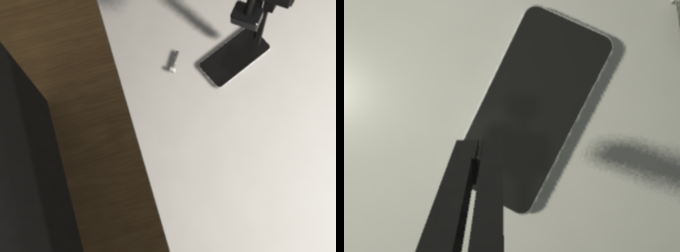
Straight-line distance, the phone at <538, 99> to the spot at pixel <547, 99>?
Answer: 0.6 centimeters
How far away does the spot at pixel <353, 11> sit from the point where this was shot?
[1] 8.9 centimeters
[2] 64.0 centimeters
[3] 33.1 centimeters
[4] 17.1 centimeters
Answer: 4
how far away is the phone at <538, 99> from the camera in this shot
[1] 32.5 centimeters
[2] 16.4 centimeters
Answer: 2
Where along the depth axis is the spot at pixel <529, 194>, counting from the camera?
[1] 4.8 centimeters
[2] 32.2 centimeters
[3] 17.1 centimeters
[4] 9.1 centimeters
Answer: 3
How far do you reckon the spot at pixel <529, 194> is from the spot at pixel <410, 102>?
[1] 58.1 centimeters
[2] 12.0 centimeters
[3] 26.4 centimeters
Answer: 2
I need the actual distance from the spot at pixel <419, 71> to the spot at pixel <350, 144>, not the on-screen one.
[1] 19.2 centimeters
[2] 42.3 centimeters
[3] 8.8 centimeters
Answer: 3
